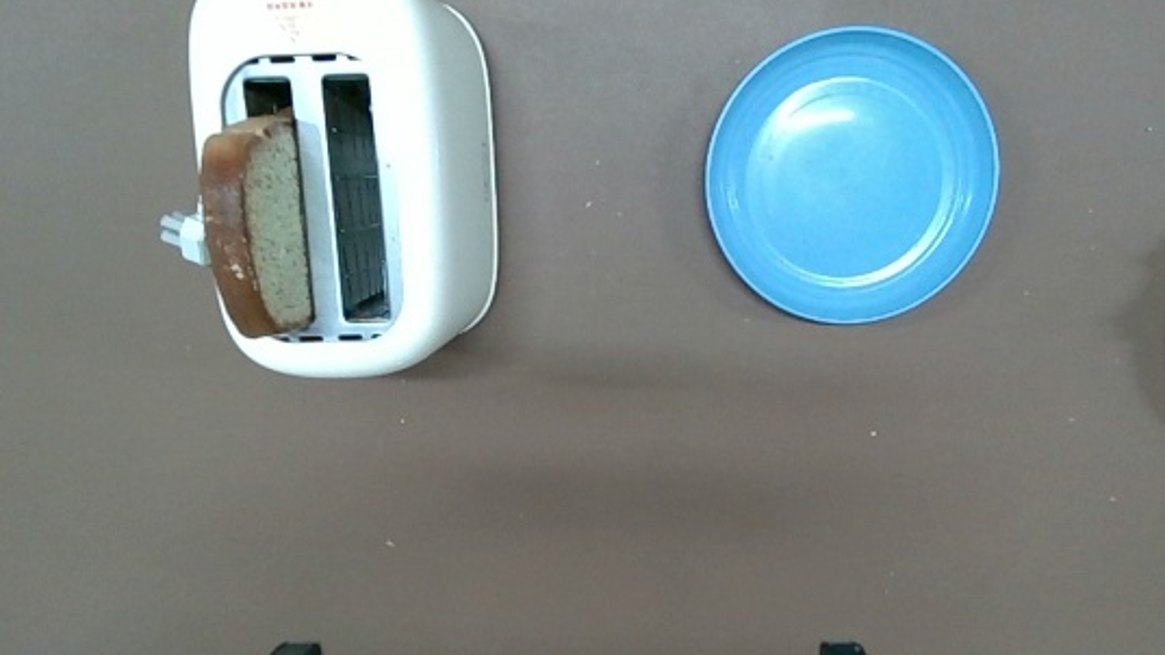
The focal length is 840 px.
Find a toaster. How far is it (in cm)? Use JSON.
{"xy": [328, 40], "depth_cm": 42.4}
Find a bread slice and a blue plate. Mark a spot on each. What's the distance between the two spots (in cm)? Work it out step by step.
Bread slice: at (252, 172), depth ~ 38.5 cm
Blue plate: at (853, 165), depth ~ 58.1 cm
Gap across the image ~ 33.2 cm
Depth gap = 58.1 - 38.5 = 19.6 cm
Distance = sqrt(gap across the image**2 + depth gap**2) = sqrt(33.2**2 + 19.6**2) = 38.6 cm
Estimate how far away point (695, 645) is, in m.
0.67
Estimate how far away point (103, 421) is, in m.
0.64
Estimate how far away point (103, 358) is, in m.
0.63
